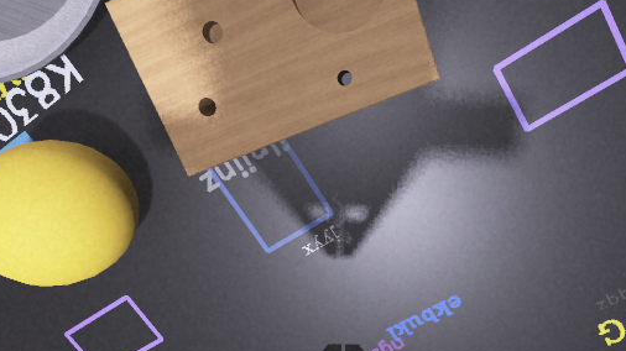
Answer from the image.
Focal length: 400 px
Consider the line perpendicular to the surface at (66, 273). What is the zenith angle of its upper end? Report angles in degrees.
52 degrees.

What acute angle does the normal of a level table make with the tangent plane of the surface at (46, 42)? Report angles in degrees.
65 degrees.

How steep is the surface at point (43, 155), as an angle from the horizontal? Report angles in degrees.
68 degrees.

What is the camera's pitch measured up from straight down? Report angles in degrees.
14 degrees.

